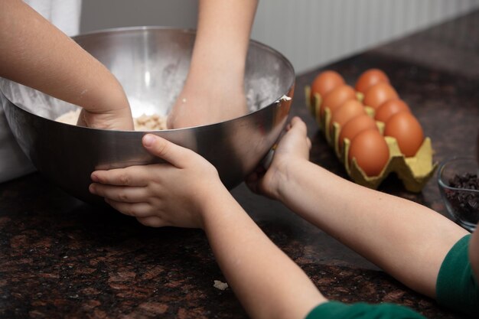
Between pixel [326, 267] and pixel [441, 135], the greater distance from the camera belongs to pixel [441, 135].
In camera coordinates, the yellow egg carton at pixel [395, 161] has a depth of 110.6cm.
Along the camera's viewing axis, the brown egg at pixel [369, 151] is 111.0cm out.
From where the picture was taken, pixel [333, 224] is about 97.5cm away.
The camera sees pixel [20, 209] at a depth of 107.2cm.
